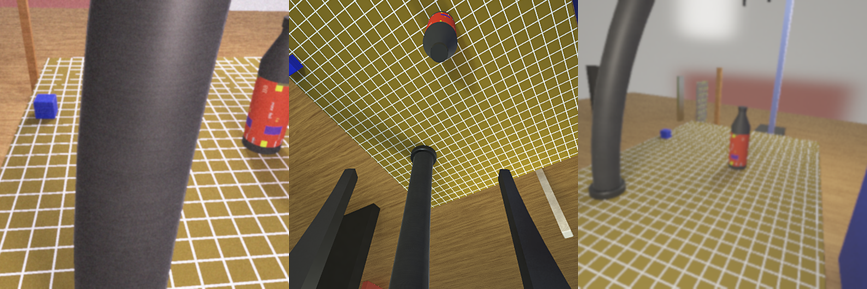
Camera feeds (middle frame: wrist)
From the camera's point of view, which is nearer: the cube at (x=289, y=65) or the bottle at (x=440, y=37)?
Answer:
the bottle
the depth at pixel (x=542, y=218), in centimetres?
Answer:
about 208.7 centimetres
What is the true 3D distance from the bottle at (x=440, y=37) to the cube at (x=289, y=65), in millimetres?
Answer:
about 418 millimetres
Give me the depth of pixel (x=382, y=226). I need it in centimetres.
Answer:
about 226.8 centimetres
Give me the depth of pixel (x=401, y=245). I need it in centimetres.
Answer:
about 44.5 centimetres
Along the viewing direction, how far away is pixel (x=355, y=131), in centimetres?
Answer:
about 75.1 centimetres
